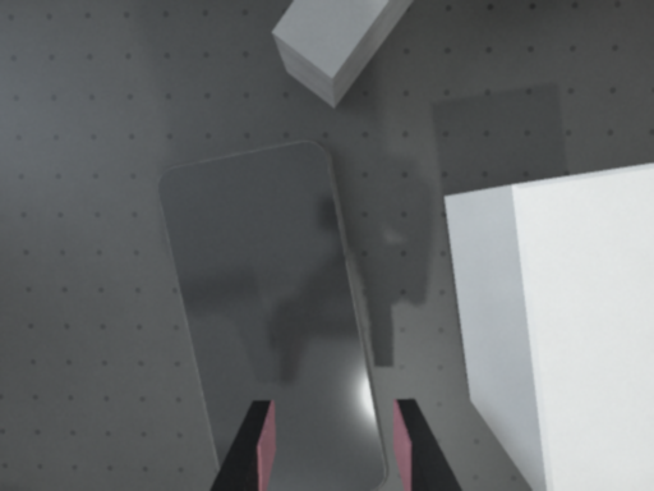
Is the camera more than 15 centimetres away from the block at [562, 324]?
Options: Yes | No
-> No
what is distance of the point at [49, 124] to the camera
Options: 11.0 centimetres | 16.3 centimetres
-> 16.3 centimetres
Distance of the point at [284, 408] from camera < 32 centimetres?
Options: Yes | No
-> Yes
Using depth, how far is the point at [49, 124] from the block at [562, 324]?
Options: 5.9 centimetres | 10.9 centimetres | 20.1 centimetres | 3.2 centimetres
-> 20.1 centimetres
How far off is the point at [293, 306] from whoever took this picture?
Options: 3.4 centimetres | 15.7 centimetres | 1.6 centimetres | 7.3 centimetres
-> 15.7 centimetres
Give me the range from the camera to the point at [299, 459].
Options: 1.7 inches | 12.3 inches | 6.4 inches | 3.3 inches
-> 6.4 inches
